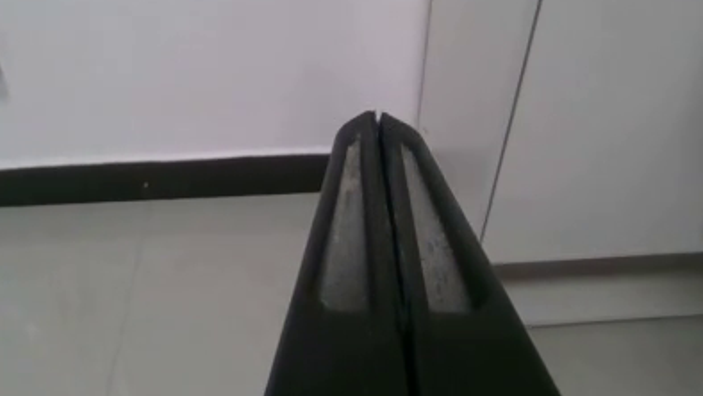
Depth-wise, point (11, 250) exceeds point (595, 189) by 0.166 metres.
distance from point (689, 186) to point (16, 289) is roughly 0.713 metres
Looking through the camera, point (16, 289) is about 0.660 metres away.
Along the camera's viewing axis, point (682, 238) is 0.599 metres out.
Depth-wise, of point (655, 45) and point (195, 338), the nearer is point (655, 45).
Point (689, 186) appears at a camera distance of 0.540 metres.
